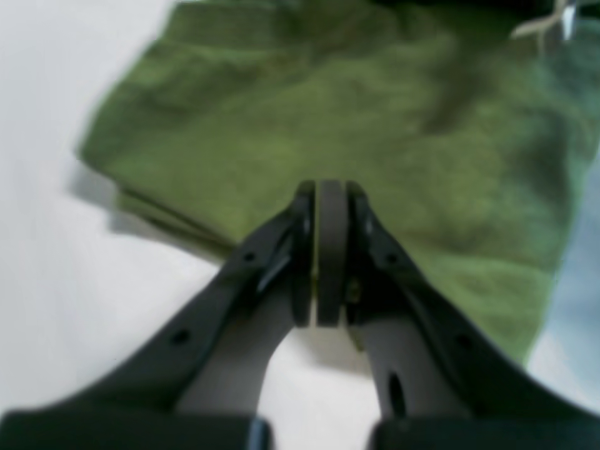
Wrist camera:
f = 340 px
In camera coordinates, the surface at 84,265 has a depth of 17.5cm.
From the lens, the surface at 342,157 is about 19.1cm away.
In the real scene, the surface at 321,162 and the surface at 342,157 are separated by 1.2cm, point to point.
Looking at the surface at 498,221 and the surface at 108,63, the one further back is the surface at 108,63.
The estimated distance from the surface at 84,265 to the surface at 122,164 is 5.6cm.
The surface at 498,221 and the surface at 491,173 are 2.7cm apart.
